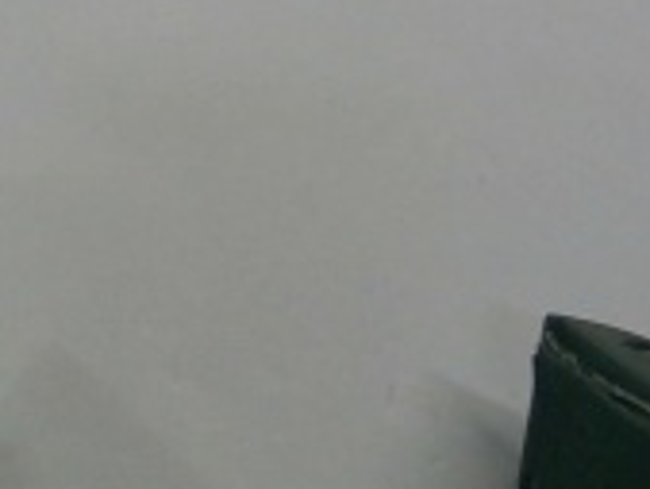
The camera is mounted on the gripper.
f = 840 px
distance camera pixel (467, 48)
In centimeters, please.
16.7 cm
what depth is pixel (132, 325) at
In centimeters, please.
12.1 cm
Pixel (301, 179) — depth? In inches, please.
5.6 in
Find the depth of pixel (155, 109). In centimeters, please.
14.5 cm
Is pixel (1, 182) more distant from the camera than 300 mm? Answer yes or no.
No
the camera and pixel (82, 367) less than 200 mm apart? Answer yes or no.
Yes
